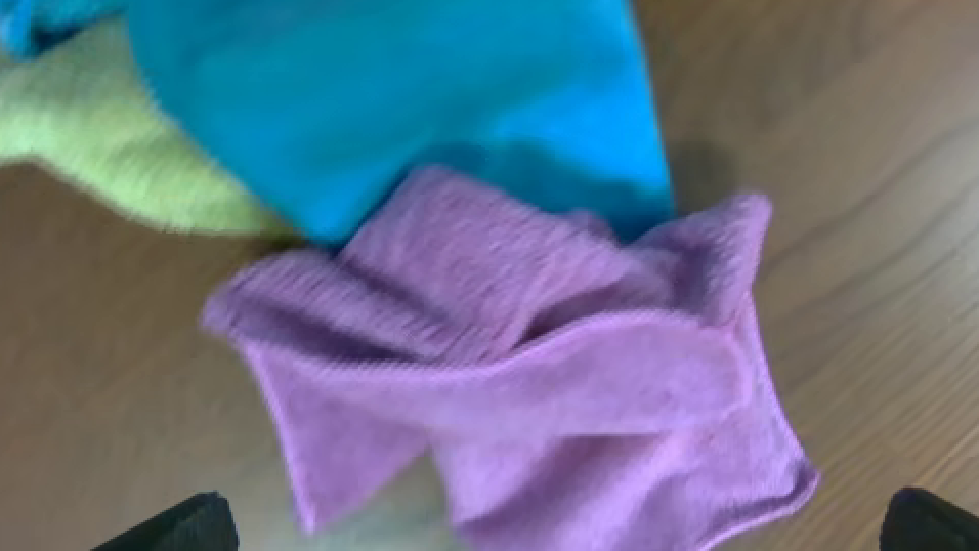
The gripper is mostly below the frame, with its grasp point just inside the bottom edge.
[request] Does the end effector need a leftward or rightward shift to align with the cloth seen at [511, 345]?
[reply] left
[request] What's the range from the camera to the cloth seen at [511, 345]? Roughly is fine. Don't use digits.
[reply] nineteen centimetres
